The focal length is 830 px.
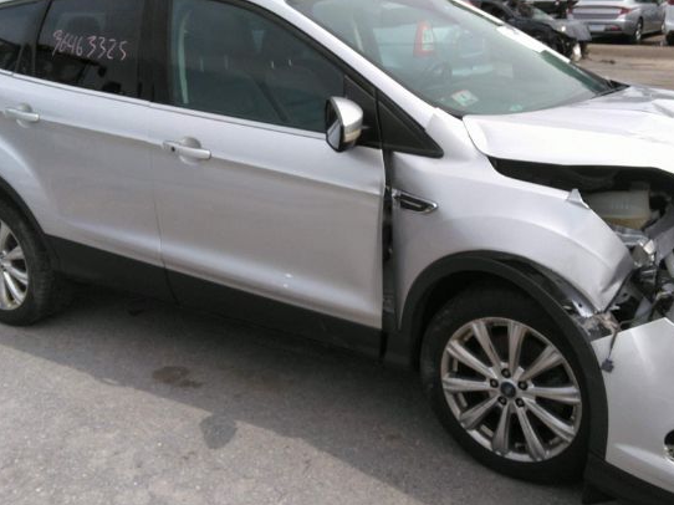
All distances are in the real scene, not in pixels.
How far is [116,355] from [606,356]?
8.82 ft

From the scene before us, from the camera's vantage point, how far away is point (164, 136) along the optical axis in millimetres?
3717

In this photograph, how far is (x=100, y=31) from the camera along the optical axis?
4065 millimetres

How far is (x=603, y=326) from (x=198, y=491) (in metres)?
1.64

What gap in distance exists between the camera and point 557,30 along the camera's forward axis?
17803mm

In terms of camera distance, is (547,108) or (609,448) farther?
(547,108)

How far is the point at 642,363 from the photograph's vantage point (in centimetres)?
255

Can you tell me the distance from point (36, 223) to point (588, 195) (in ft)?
9.46

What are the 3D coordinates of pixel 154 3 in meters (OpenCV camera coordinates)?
(-0.83, -1.14, 3.83)

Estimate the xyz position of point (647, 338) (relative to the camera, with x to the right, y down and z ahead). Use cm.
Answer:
(98, 27, 255)

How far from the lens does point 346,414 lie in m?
3.68

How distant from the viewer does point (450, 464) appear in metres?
3.24

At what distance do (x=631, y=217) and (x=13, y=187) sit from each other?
3.13m

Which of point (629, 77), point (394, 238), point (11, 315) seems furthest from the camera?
point (629, 77)

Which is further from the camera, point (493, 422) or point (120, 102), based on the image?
point (120, 102)

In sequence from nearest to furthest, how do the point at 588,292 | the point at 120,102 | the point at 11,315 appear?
the point at 588,292 → the point at 120,102 → the point at 11,315

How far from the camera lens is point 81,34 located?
4150 mm

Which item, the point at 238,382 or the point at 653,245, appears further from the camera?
the point at 238,382

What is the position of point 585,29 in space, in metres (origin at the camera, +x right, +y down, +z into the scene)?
(5.79, -5.21, 18.90)

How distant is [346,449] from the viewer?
3.41 m

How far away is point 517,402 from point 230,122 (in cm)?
166

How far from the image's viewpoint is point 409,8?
3.90 m

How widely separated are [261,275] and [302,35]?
1015mm
